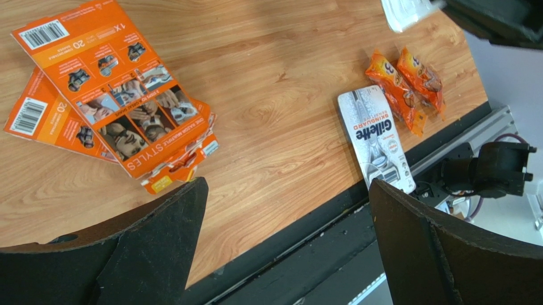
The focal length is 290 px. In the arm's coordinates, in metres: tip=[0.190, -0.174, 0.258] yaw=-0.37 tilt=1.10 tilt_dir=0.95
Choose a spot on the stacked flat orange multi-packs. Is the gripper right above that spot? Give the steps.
Stacked flat orange multi-packs: pixel (114, 91)
Spot straight below the gripper: (203, 189)
Gap right in the image ≈ -0.105 m
Gap up in the image ≈ 0.097 m
Image right, in the arm's axes = (cos(yaw), sin(yaw)) = (cos(-0.37), sin(-0.37)) = (0.932, -0.362)
Image up, in the arm's axes = (-sin(yaw), cos(yaw)) = (0.362, 0.932)
Move = gap right × image right + gap up × image up = -0.105 × (0.932, -0.362) + 0.097 × (0.362, 0.932) = (-0.063, 0.128) m
Target = tip + move = (0.190, -0.174) + (-0.063, 0.128) = (0.127, -0.046) m
Length of the move = √((-0.063)² + 0.128²) = 0.143 m
Lined up (within 0.02 m)? 0.143 ≥ 0.02, so no
